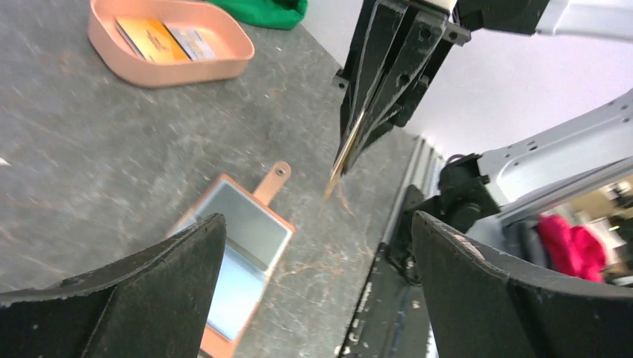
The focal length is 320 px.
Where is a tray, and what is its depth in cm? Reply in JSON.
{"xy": [196, 14], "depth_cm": 44.0}
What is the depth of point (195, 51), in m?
0.43
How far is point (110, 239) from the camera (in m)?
0.26
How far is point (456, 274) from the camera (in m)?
0.10
